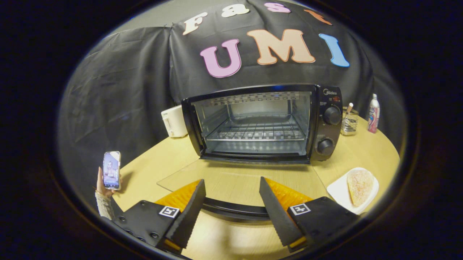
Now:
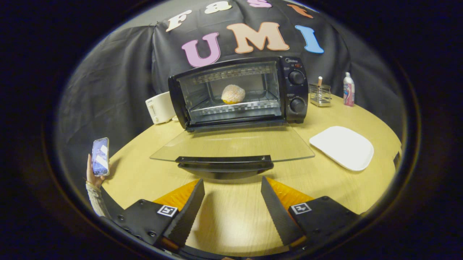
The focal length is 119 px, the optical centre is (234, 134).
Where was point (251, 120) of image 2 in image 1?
[272, 157]
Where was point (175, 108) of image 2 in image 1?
[190, 134]
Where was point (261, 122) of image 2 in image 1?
[283, 161]
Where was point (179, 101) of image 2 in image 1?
[194, 129]
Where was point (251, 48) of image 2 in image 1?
[274, 59]
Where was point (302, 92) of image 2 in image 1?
[334, 132]
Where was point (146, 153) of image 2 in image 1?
[158, 174]
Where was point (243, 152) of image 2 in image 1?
[259, 197]
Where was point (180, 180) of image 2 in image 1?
hidden
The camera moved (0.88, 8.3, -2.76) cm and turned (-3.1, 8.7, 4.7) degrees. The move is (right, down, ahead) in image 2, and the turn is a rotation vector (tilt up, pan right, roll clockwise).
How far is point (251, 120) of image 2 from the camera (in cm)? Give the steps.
Match in image 1: (272, 157)
Lens distortion: too large to triangulate
Depth by eye ≈ 29.7 cm
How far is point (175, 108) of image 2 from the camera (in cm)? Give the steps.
Match in image 1: (190, 134)
Lens distortion: too large to triangulate
Depth by eye ≈ 29.8 cm
